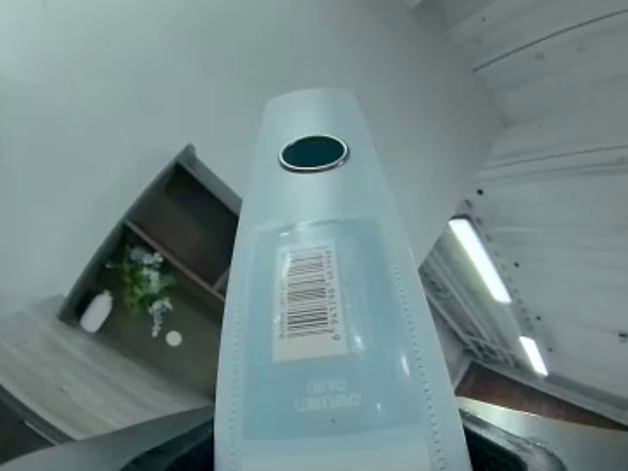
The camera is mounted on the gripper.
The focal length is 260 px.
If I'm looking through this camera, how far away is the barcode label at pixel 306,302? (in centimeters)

9 cm.

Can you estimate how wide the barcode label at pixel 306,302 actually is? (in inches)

About 1 in across.

